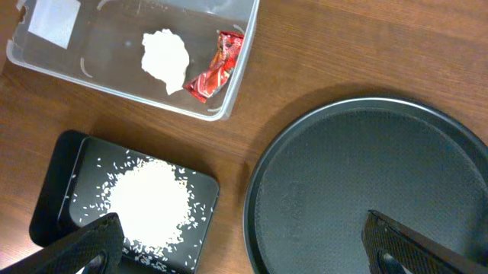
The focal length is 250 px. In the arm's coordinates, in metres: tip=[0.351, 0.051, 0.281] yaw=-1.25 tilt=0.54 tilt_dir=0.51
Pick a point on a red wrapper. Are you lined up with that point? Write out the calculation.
Red wrapper: pixel (209, 82)
Going straight down, the gripper lands at: (266, 173)
Error right in the image ≈ -0.085 m
Error up in the image ≈ 0.137 m
Image right, in the arm's axes = (cos(yaw), sin(yaw)) = (cos(-1.25), sin(-1.25)) = (0.315, -0.949)
Image up, in the arm's axes = (-sin(yaw), cos(yaw)) = (0.949, 0.315)
Move = error right * image right + error up * image up = -0.085 * (0.315, -0.949) + 0.137 * (0.949, 0.315) = (0.103, 0.124) m
New position = tip + move = (0.351, 0.051) + (0.103, 0.124) = (0.454, 0.175) m
Length of the move = sqrt(0.103^2 + 0.124^2) = 0.161 m
Lined up (within 0.02 m)? 0.161 >= 0.02, so no
